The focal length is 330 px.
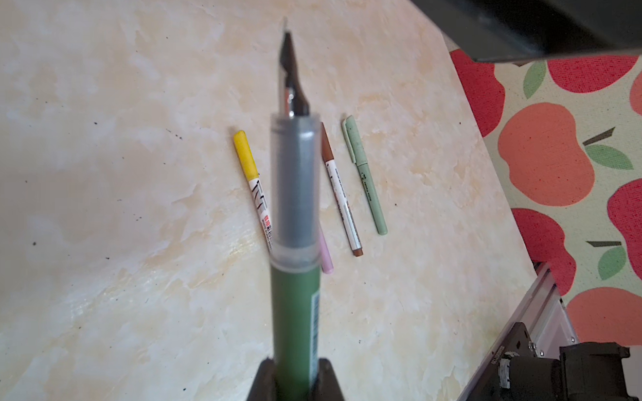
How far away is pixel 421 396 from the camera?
1.215 feet

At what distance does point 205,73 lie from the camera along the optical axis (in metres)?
0.288

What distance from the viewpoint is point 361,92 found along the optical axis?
43.9cm

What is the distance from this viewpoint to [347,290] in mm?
338

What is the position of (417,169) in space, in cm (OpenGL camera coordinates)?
(13.6, 4.2, -48.1)

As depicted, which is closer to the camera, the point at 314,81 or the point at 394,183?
the point at 314,81

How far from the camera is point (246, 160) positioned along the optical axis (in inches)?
11.12

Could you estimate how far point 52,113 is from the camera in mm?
203

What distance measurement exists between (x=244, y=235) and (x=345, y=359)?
0.483ft

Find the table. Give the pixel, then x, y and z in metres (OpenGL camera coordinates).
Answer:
(36, 155), at (-0.182, 0.027, -0.193)

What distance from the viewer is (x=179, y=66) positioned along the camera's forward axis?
27.3cm

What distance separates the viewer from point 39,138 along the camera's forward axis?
196mm

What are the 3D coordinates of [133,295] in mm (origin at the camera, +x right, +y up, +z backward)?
(-126, -60, -211)

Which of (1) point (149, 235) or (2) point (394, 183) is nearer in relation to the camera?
(1) point (149, 235)

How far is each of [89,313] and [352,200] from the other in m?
0.264

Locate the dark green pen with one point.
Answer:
(294, 316)

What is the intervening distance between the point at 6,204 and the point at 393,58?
498mm

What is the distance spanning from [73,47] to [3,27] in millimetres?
39

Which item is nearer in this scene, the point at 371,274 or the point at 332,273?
the point at 332,273
